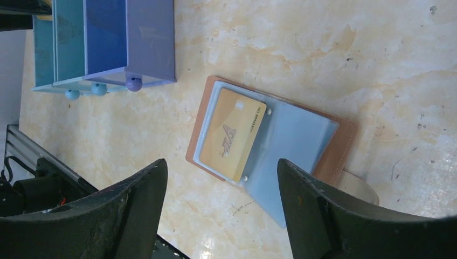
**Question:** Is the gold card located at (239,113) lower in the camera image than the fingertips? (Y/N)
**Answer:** N.

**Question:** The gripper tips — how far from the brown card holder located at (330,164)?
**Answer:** It's 0.108 metres.

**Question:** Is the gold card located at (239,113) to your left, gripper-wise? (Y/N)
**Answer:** N

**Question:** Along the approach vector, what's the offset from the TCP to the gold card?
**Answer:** 0.085 metres in the pointing direction.

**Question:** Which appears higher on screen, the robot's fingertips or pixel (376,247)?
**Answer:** In the picture, the robot's fingertips appear higher than pixel (376,247).

